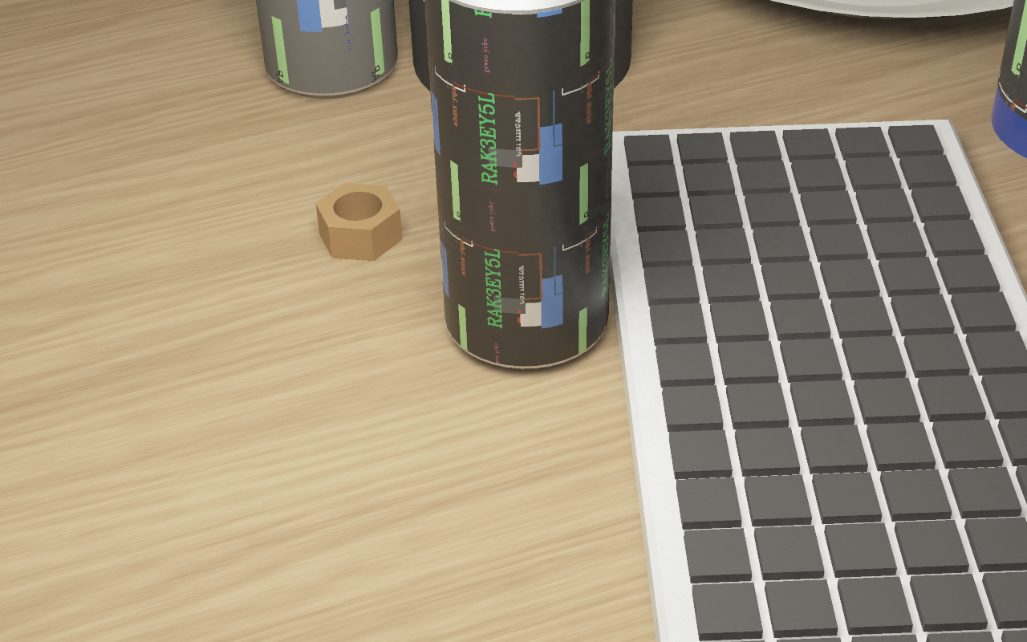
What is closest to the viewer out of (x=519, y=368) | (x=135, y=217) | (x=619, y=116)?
(x=519, y=368)

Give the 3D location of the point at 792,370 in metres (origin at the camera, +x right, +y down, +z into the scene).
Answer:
(0.083, 0.015, 0.486)

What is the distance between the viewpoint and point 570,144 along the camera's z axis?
1.506 ft

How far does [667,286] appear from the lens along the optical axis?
0.52 meters

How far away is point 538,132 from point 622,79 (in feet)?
0.65

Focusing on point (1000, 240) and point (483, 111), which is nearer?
point (483, 111)

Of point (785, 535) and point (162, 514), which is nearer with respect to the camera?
point (785, 535)

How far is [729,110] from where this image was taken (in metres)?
0.62

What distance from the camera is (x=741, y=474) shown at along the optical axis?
45.8cm

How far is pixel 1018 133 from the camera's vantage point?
23.43 inches

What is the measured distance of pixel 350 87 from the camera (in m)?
0.63

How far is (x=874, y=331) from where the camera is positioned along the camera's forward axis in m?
0.50

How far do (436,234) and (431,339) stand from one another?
56 millimetres

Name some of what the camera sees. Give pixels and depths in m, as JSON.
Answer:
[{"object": "nut", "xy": [359, 221], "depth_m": 0.553}]

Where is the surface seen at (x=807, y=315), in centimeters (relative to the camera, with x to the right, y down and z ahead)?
(9.1, -0.2, 50.5)

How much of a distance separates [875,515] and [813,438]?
32mm

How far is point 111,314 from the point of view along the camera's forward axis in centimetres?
53.9

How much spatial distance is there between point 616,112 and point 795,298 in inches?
5.58
